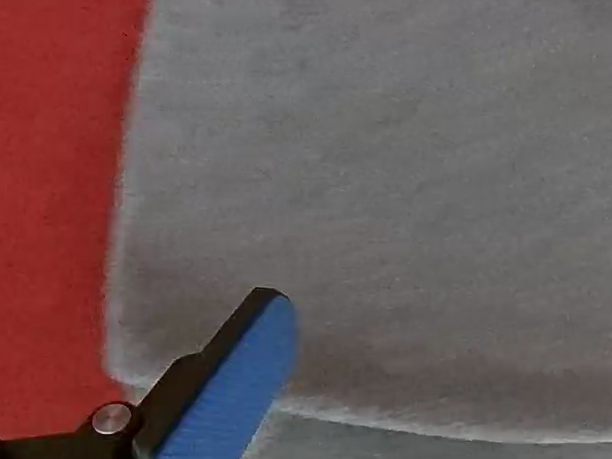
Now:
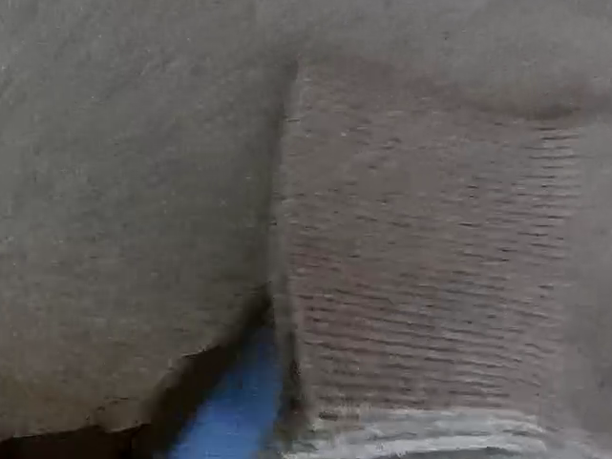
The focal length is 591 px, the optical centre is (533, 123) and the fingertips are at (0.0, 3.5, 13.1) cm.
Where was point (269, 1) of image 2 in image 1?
[489, 66]
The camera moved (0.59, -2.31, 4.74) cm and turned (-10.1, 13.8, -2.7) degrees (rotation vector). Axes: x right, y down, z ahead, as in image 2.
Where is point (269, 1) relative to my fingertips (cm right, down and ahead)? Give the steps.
Match in image 1: (489, 66)
Lens distortion: too large to triangulate
Depth ≈ 12.7 cm
Right of the camera ≈ -6.2 cm
Down from the camera ≈ -2.9 cm
Offset = (right, down, depth) − fingertips = (-6.2, -2.9, 12.7) − (0.0, 3.5, 13.1) = (-6.2, -6.4, -0.4) cm
Would closing now pinch that exact spot? no
